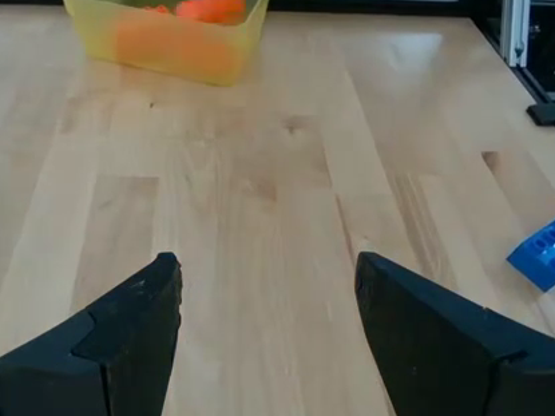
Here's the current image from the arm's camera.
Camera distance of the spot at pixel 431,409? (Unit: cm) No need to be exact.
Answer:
Looks like 8 centimetres.
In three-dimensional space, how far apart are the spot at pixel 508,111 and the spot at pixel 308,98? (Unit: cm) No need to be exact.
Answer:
About 20 centimetres, straight-line.
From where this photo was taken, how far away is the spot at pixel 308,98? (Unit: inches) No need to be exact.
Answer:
Its depth is about 17 inches.
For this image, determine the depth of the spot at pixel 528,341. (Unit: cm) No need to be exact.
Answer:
Depth: 7 centimetres.
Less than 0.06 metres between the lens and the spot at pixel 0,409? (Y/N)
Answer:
Y.
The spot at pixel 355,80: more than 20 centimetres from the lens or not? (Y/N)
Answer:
Y.
